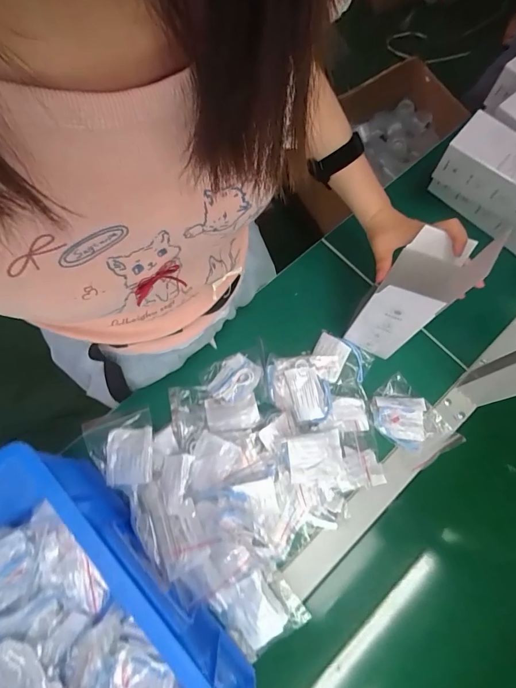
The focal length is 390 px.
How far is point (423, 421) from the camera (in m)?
0.525
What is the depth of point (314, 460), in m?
0.467
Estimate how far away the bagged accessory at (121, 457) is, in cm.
49.7
